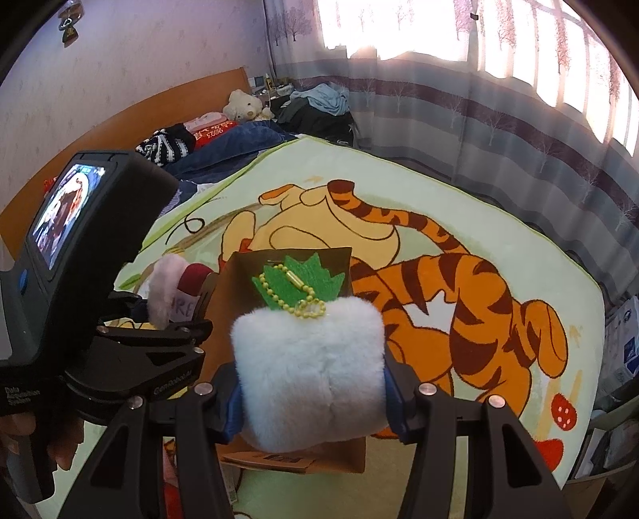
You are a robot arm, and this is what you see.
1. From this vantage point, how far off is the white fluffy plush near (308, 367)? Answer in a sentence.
The estimated depth of the white fluffy plush near (308, 367) from the camera is 89 millimeters.
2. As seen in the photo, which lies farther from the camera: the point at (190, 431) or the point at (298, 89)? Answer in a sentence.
Checking the point at (190, 431) against the point at (298, 89), the farther from the camera turns out to be the point at (298, 89).
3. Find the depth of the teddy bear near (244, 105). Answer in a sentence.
Along the camera's viewing axis, the teddy bear near (244, 105) is 1171 millimeters out.
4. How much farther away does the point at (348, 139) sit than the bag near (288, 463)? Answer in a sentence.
With the bag near (288, 463) set to zero depth, the point at (348, 139) sits at 1085 millimeters.
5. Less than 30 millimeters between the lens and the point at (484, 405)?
nope
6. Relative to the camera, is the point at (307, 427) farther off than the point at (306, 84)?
nope
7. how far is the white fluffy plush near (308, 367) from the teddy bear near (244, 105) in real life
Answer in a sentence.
Going straight from the teddy bear near (244, 105) to the white fluffy plush near (308, 367) covers 1571 millimeters.
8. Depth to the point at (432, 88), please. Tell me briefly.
The scene depth at the point at (432, 88) is 731 millimeters.
